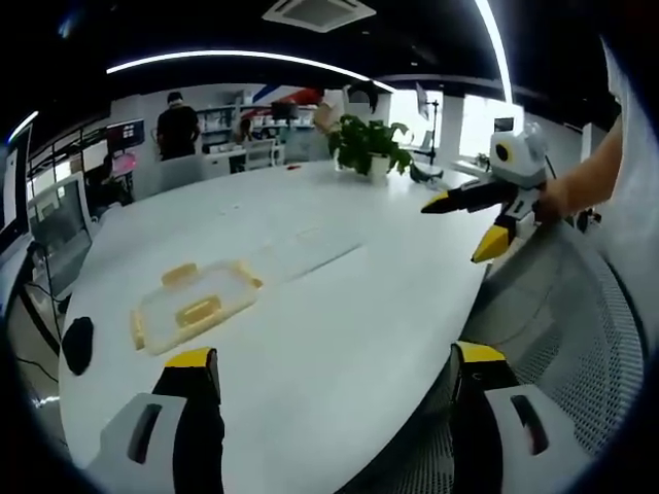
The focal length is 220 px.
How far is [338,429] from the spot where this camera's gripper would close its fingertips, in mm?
101

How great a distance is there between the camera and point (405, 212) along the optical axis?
58.4cm

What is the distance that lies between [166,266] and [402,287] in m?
0.413

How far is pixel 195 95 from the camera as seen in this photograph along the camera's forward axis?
309.5cm

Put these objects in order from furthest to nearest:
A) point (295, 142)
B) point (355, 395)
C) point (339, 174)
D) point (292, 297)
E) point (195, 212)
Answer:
point (295, 142), point (339, 174), point (195, 212), point (292, 297), point (355, 395)

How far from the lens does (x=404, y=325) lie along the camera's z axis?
24.2 centimetres

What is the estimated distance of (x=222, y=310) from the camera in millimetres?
233

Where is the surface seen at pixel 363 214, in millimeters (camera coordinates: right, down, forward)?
(74, -85, 555)

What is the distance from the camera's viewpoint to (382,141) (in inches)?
30.42

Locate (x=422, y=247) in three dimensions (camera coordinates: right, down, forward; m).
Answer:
(0.175, 0.000, 0.413)

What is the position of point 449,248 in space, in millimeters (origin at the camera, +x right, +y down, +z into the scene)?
(240, 2, 414)

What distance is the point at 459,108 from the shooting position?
388.2 cm

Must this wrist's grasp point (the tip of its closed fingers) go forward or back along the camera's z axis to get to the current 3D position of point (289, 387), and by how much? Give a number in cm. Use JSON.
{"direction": "forward", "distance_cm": 4.5}

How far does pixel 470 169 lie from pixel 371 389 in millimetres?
4333

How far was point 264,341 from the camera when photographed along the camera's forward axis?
0.215m

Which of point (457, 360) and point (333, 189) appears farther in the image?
point (333, 189)

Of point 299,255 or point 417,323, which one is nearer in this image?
point 417,323

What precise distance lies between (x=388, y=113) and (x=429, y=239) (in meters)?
5.853

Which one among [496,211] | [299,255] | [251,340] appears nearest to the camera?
[251,340]

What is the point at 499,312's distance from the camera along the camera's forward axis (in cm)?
25.1

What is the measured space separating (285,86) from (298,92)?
1.149 ft

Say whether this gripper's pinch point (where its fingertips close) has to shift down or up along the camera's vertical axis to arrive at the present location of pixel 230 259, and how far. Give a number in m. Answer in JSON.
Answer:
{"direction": "up", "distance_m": 0.029}

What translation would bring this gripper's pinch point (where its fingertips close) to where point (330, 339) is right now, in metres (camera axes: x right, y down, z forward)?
(-0.003, 0.049, 0.100)

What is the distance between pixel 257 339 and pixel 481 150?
18.453 ft

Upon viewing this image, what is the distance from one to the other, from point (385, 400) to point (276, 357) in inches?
4.56

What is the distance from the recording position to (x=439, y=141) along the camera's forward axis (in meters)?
4.528

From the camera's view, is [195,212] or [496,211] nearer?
[195,212]
